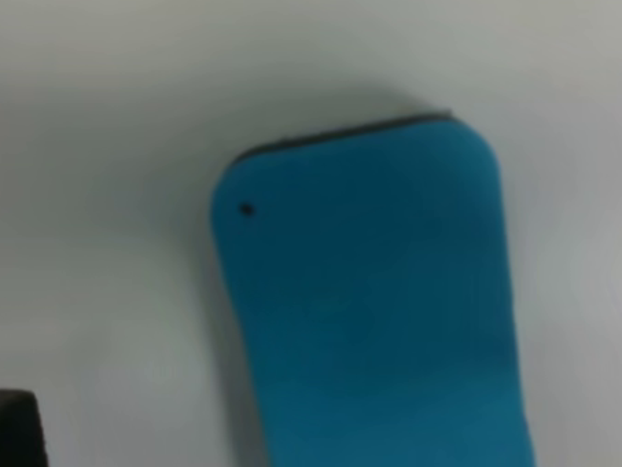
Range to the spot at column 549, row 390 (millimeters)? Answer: Approximately 163 mm.
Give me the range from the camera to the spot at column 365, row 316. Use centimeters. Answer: Approximately 15.5 cm.
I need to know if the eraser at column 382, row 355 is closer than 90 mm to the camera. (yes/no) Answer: No.
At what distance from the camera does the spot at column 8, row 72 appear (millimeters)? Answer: Approximately 148 mm.
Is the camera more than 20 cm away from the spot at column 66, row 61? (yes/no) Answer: No.
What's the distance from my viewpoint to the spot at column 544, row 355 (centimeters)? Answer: Approximately 16.1 cm.
